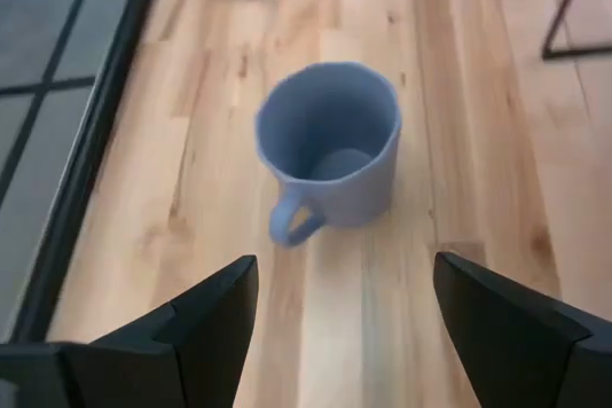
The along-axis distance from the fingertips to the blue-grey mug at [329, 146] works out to 0.201 meters.
